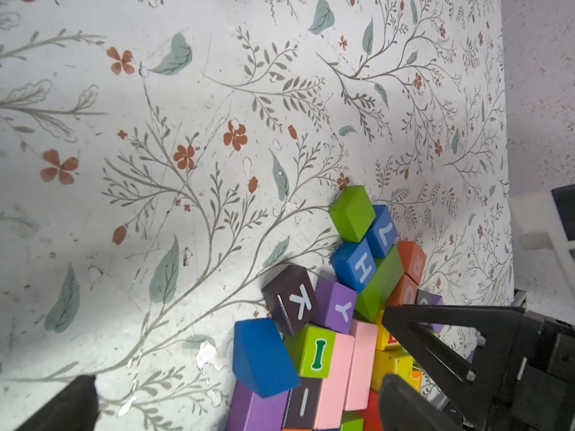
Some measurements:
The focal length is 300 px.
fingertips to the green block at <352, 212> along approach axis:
14.0 cm
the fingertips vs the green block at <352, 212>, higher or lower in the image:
lower
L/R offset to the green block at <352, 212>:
right: 7.7 cm
